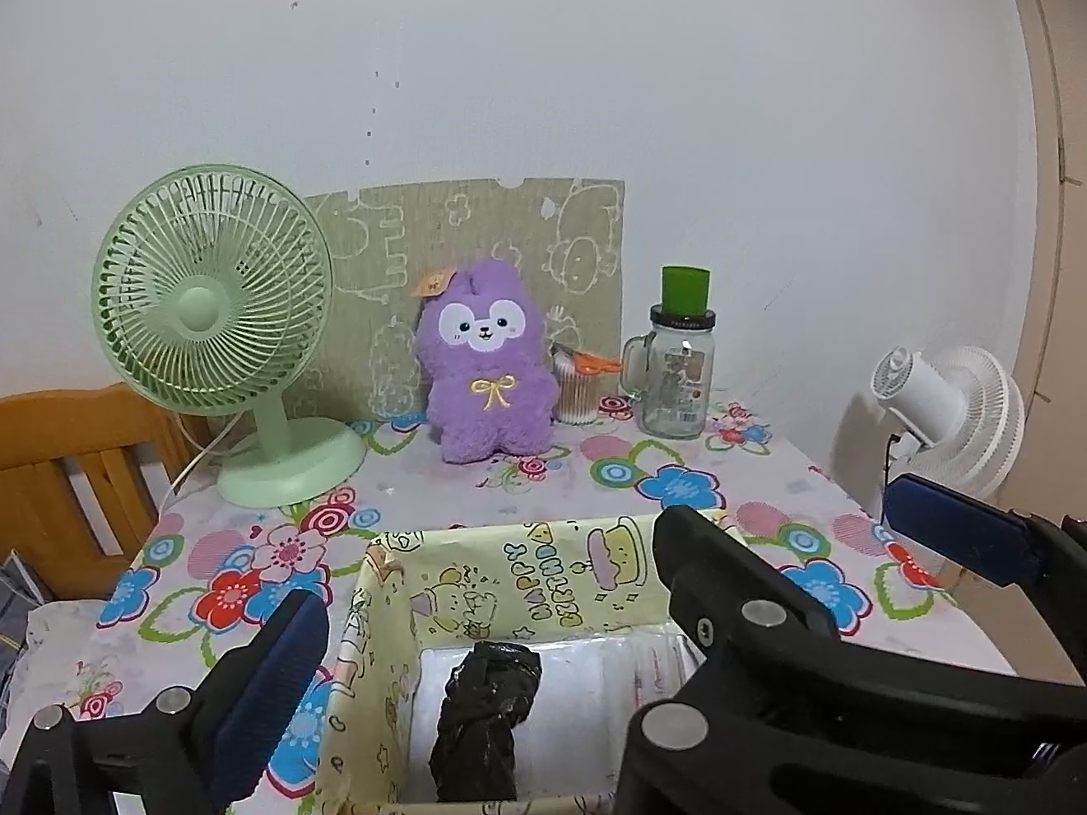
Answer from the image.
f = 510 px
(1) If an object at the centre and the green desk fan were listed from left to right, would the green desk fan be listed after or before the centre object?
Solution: before
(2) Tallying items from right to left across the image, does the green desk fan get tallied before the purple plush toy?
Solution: no
